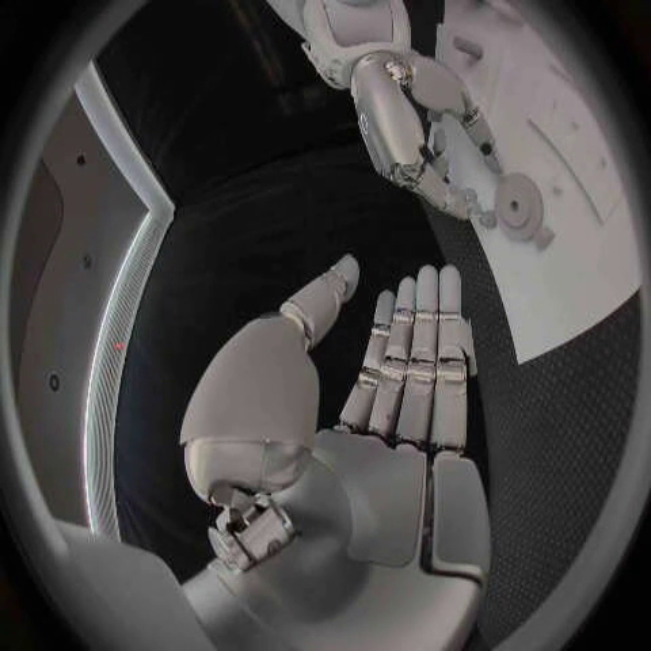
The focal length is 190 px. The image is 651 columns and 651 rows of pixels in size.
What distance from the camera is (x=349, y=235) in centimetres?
76.0

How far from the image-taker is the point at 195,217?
1042mm

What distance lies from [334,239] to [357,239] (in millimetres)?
97

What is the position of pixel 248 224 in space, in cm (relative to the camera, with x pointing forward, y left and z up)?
(88.4, 42.3, 43.3)

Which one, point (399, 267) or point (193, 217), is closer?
point (399, 267)

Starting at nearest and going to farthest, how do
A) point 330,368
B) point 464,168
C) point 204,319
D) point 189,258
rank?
point 464,168, point 330,368, point 204,319, point 189,258

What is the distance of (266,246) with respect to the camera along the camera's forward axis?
799 millimetres

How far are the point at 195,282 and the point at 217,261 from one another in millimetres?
146

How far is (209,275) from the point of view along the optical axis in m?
0.796

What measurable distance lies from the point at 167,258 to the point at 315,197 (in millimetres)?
1032

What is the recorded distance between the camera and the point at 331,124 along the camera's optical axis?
92.9 centimetres

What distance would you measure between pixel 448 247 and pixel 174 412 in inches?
39.07

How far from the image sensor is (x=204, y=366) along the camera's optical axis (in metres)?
0.628

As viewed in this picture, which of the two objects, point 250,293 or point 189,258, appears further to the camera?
point 189,258

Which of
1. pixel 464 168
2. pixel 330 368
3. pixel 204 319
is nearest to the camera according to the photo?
pixel 464 168

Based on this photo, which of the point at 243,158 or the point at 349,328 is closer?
the point at 349,328

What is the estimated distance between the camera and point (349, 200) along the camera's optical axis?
33.21 inches

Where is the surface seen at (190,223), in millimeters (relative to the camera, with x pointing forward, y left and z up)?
(1032, 978, 586)

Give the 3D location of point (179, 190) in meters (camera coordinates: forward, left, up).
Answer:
(1.122, 1.266, 0.925)

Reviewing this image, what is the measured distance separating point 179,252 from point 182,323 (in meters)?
0.489

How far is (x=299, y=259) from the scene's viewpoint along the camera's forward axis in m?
0.743

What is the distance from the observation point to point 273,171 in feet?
3.484

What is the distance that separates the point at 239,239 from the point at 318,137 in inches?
31.37
